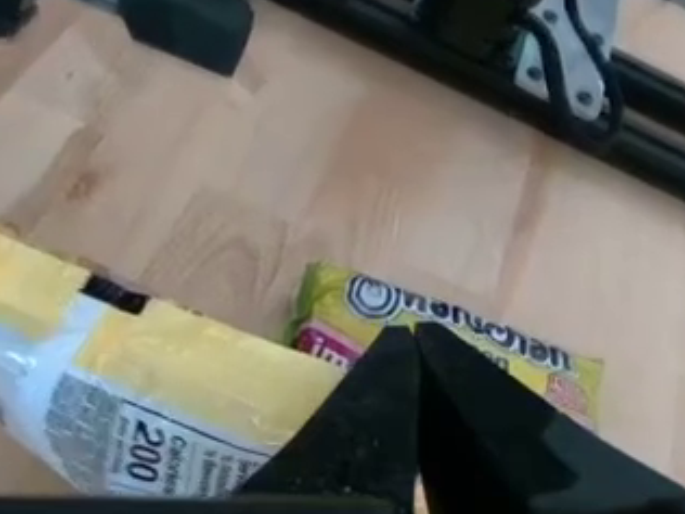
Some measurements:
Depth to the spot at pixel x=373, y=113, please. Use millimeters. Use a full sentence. The distance between the camera and the spot at pixel x=373, y=113 comes out to 352 mm.
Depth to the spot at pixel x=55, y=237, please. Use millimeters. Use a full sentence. The distance between the camera and the spot at pixel x=55, y=237 comes out to 269 mm.
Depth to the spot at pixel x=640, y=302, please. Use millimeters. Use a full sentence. The distance between the camera and the spot at pixel x=640, y=302 comes out to 339 mm.
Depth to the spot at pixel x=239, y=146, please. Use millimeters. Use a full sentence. The distance between the camera and the spot at pixel x=239, y=146 comes out to 317 mm.
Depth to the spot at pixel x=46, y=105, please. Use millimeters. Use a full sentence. The distance between the camera and the spot at pixel x=46, y=105 comes out to 298 mm.
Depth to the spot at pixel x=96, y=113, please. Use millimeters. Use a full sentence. The distance between the camera and the spot at pixel x=96, y=113 comes out to 303 mm.
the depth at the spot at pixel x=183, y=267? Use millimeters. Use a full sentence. The depth at the spot at pixel x=183, y=267 is 278 mm.
